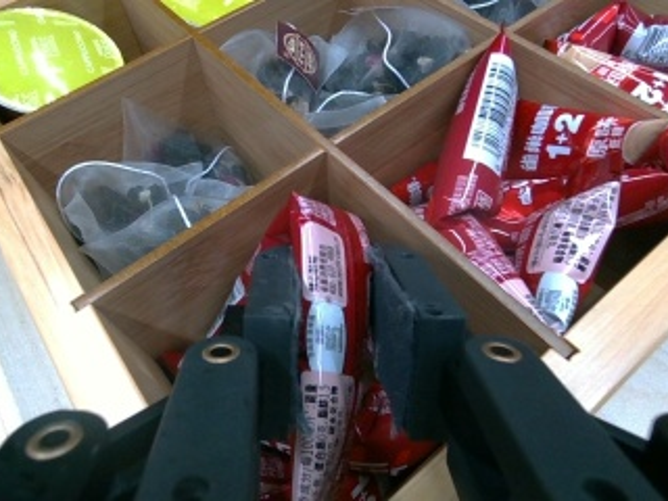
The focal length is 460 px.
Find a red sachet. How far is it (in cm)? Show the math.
Location: (476, 140)
Edges: (451, 123), (510, 137)
Span in pixels = √((510 - 451)² + (137 - 123)²) = 61 px
Actual span ≈ 1.6 cm
Distance = focal length · actual span / span in pixels = 460 · 1.6 / 61 = 12.1 cm
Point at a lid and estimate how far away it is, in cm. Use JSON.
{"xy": [34, 51], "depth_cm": 16.3}
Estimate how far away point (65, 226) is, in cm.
12.8
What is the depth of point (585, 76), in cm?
12.2
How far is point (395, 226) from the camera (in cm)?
10.7
